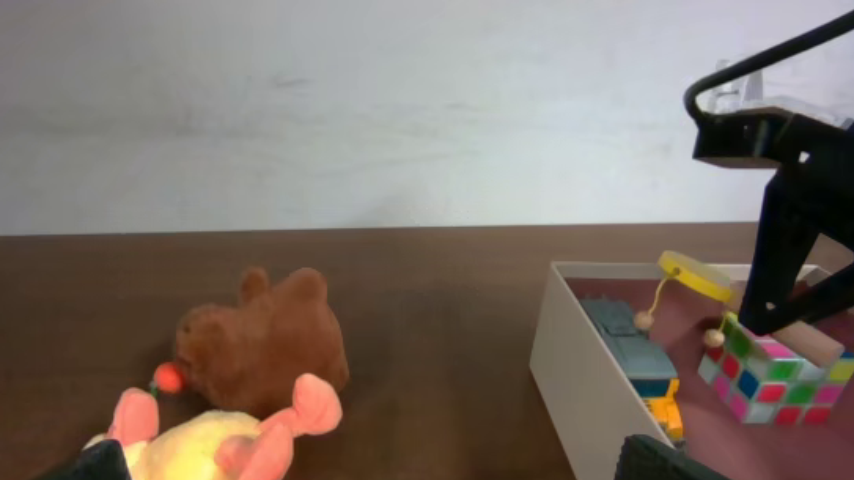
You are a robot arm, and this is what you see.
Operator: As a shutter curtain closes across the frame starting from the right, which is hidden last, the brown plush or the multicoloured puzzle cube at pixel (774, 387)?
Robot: the brown plush
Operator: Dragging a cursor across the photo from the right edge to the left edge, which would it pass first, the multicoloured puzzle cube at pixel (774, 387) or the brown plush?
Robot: the multicoloured puzzle cube
